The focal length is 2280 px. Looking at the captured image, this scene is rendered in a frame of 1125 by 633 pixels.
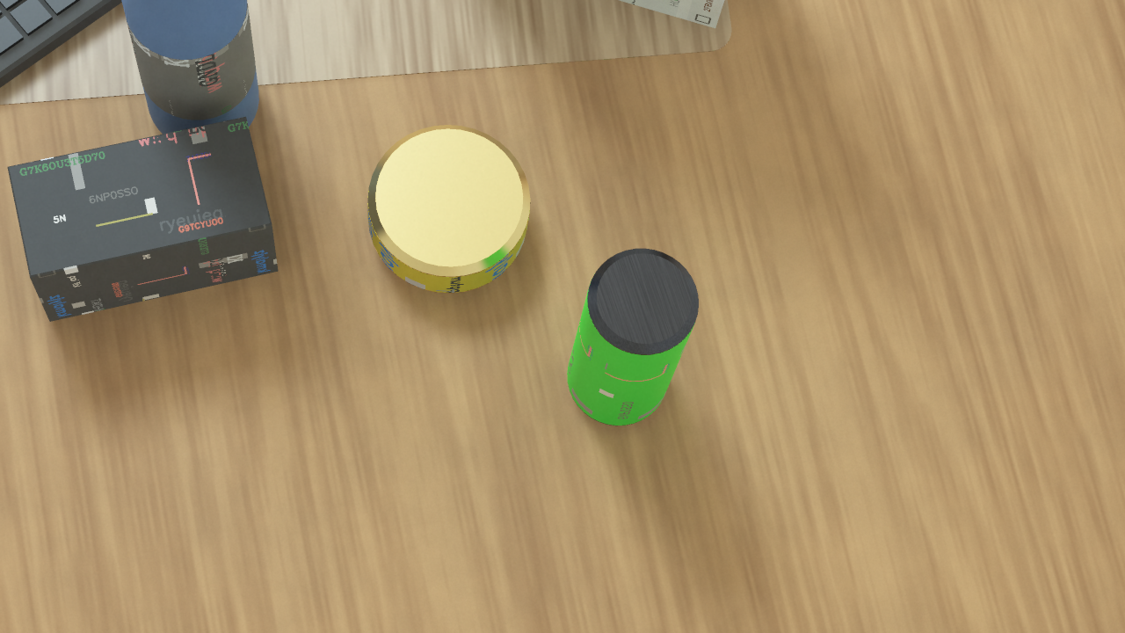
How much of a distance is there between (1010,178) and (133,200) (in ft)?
1.560

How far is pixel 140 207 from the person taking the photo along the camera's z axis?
113.5 cm

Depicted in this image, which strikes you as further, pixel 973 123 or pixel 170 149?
pixel 973 123

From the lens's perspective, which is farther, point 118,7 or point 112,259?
point 118,7

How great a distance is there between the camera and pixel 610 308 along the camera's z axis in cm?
107.1

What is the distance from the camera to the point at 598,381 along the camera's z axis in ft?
3.707

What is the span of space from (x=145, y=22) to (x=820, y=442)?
0.409 m

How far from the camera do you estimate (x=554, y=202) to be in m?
1.230

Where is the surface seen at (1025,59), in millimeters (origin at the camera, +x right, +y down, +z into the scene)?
(259, -144, 1277)

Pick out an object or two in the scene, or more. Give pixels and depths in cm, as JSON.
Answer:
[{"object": "box", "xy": [143, 219], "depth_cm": 113.4}]

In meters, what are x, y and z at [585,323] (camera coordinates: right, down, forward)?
(0.011, 0.004, 1.091)

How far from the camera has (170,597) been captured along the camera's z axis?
1148mm

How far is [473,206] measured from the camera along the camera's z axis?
1188 millimetres

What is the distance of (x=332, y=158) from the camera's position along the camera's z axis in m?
1.228

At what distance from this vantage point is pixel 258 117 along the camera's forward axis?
1232 millimetres

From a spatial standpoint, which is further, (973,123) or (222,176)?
(973,123)

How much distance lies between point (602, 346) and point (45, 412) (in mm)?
301

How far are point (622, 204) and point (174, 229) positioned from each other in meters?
0.247
